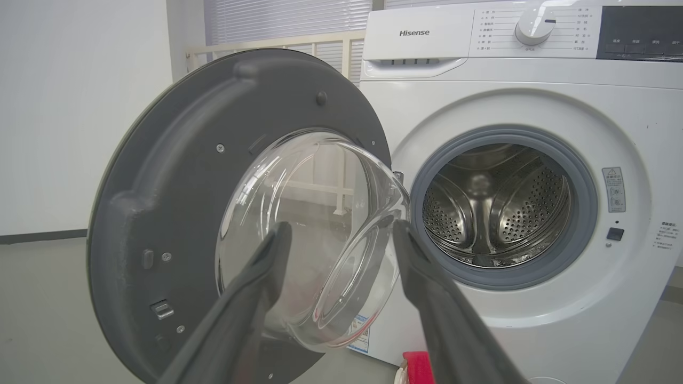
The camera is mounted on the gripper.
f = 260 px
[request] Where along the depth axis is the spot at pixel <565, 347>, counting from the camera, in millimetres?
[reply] 482
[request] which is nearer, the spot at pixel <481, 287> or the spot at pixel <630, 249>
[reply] spot at pixel <630, 249>
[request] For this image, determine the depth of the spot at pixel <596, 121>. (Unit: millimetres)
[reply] 399
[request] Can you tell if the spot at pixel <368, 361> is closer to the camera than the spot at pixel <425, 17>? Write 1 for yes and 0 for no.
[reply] 0
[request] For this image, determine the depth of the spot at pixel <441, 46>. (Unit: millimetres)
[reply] 476
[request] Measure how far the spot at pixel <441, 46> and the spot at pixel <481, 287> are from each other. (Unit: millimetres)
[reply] 496
